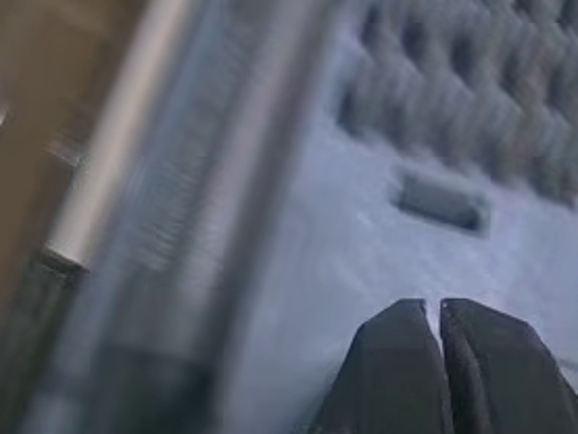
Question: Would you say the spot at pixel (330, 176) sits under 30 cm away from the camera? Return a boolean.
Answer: true

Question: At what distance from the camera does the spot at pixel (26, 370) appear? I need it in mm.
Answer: Around 117 mm.

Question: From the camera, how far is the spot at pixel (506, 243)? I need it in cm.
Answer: Approximately 11.8 cm.

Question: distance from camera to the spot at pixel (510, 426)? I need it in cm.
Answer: Maybe 6.6 cm.

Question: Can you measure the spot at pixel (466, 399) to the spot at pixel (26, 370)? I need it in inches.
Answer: 2.7 in

